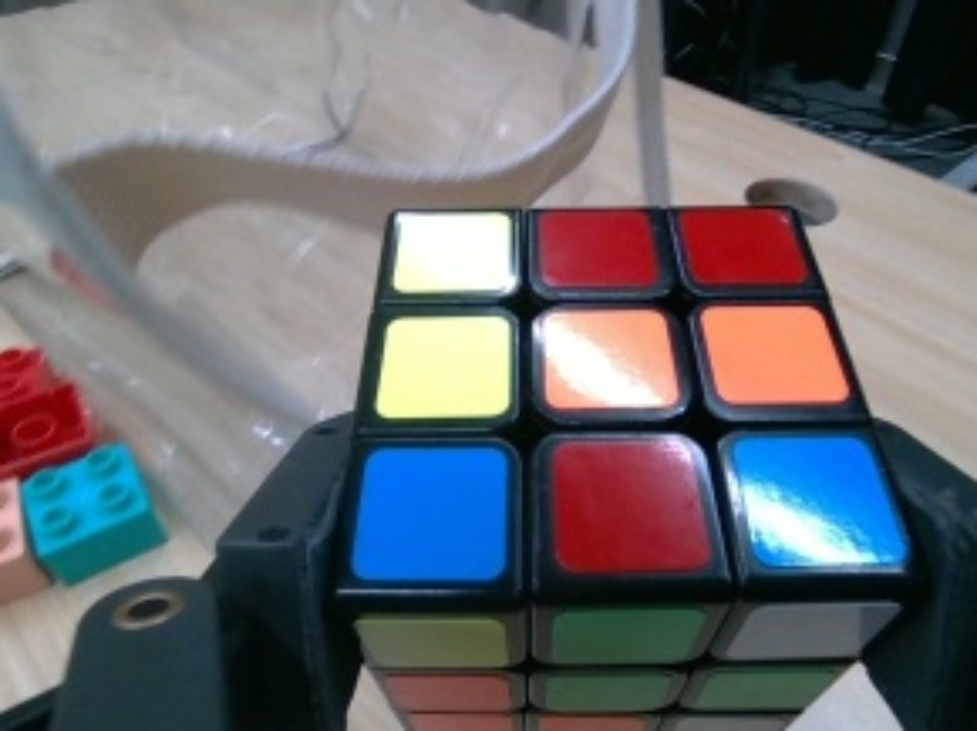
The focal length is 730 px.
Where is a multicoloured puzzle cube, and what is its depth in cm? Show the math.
Position in the image: (628, 557)
Edge pixels: (348, 476), (884, 476)
Size in pixels = 884 − 348 = 536 px
Real size ≈ 5.5 cm
Distance = focal length × real size / size in pixels = 730 × 5.5 / 536 = 7.5 cm
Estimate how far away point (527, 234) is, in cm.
9.6
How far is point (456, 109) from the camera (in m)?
0.455
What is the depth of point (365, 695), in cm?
20.5
